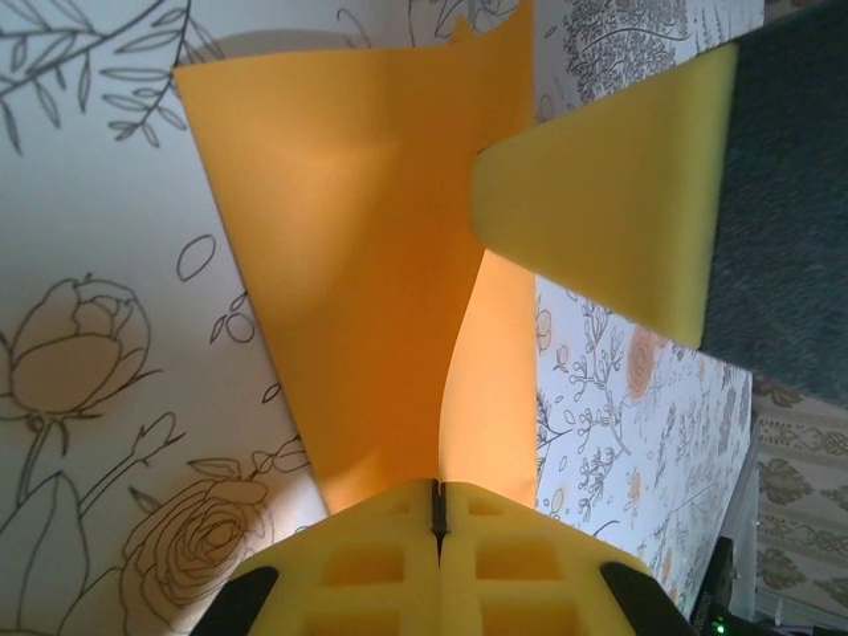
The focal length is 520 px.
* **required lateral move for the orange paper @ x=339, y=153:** left
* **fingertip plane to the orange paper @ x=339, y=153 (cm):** 3.1
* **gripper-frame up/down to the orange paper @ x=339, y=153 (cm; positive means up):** 5.8
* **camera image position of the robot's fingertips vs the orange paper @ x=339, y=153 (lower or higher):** lower
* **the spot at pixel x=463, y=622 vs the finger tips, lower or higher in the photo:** lower
